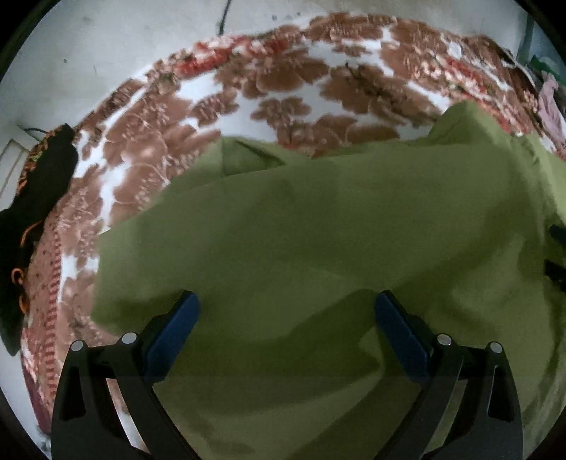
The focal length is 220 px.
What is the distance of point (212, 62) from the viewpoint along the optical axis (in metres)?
0.33

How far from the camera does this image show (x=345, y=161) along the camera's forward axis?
0.434 ft

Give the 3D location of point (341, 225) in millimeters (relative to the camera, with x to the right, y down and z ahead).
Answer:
(31, -5, 121)

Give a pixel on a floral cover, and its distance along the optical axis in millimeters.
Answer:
(290,88), 301 millimeters

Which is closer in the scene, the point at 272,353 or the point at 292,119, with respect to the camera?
the point at 272,353

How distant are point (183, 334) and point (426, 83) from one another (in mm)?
550

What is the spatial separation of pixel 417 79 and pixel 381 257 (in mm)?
451

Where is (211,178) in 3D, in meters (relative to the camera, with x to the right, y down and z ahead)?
(-0.056, -0.041, 0.151)

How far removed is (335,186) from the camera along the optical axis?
12.7 centimetres

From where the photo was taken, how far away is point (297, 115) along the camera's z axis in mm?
265

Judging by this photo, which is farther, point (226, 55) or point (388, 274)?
point (226, 55)

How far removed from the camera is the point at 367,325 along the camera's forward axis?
0.344ft

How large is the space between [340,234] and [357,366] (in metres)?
0.07

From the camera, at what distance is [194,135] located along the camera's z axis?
10.62 inches

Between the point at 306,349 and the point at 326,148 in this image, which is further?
the point at 326,148

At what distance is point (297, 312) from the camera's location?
0.358ft

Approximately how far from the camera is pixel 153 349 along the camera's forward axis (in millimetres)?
62

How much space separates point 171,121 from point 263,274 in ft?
1.06
